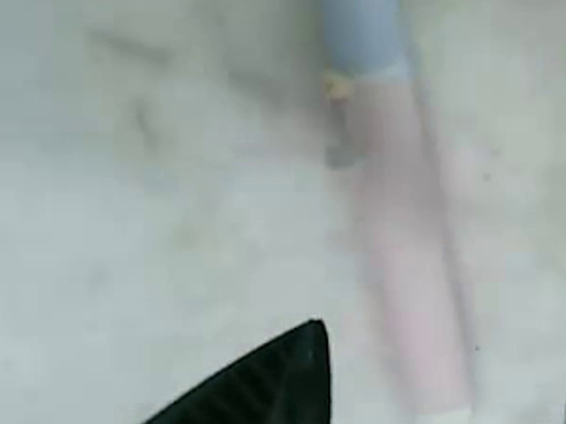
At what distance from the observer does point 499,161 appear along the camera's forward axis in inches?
6.00

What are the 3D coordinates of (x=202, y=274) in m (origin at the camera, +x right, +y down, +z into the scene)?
(-0.015, 0.012, 0.163)

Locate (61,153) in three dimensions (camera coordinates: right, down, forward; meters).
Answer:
(-0.039, -0.010, 0.157)

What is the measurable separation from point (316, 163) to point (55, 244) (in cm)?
5.1

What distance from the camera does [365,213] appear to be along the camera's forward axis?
0.157 metres

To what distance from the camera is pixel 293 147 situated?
154 millimetres

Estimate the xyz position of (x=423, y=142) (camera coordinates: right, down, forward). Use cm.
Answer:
(2.5, -1.3, 15.2)

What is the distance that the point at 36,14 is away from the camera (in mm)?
148

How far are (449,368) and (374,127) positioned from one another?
5.3 cm

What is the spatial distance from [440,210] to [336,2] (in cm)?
4.2

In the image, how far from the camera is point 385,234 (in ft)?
0.519

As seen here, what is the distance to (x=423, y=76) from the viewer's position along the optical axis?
0.486ft

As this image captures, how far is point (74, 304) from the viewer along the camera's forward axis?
0.548 feet

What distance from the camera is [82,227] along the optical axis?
16.1cm

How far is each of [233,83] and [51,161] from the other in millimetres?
36

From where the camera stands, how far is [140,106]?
6.01 inches

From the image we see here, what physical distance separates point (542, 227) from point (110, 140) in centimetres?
8.1

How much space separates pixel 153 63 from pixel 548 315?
8.8cm
